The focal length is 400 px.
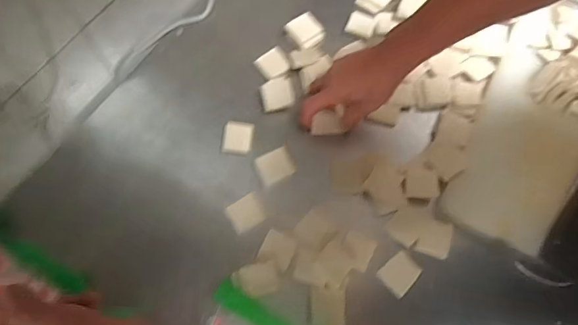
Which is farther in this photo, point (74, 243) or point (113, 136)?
point (113, 136)

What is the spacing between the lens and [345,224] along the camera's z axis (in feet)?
1.771

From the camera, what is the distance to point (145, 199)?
57.5cm

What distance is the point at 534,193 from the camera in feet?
1.786

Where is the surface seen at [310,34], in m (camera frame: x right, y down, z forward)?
(0.034, -0.206, 0.645)

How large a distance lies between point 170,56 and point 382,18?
1.151ft

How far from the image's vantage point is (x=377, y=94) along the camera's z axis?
527 millimetres

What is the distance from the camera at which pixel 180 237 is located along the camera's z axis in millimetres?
568

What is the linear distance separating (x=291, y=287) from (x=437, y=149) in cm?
28.1

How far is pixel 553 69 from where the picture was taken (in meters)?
0.590

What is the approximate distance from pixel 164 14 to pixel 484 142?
52.3 cm

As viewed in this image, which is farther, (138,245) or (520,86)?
(520,86)

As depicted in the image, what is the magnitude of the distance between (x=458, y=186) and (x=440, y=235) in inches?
2.89

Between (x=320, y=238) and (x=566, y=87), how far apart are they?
42.6cm

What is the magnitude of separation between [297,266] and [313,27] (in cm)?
37.5

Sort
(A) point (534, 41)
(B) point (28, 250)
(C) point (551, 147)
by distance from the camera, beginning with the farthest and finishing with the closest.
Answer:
(A) point (534, 41) > (C) point (551, 147) > (B) point (28, 250)

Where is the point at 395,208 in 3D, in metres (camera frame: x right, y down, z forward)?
(0.147, 0.064, 0.549)

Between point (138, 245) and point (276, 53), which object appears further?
point (276, 53)

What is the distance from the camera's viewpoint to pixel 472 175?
55.6 cm

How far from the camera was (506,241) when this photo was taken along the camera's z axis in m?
0.529

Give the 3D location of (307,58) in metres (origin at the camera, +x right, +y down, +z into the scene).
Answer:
(0.028, -0.162, 0.622)

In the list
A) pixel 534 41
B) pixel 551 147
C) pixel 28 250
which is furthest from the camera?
pixel 534 41

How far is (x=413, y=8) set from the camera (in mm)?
661
